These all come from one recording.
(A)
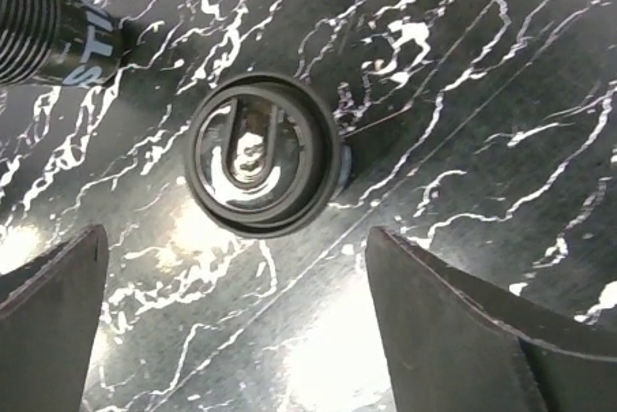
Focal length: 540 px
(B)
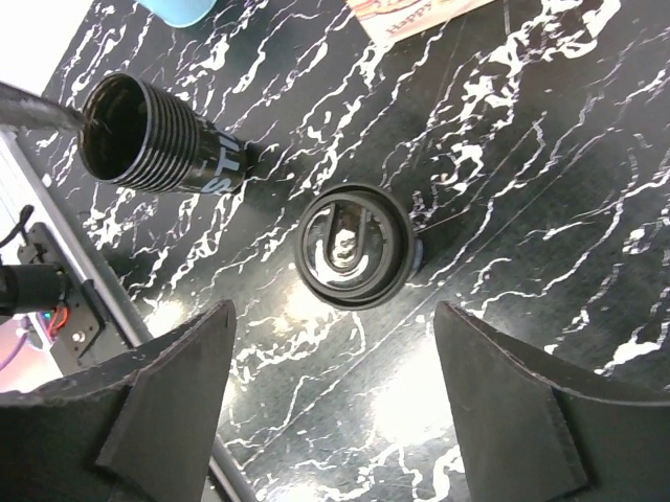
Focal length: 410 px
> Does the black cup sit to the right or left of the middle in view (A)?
left
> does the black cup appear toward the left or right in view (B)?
left
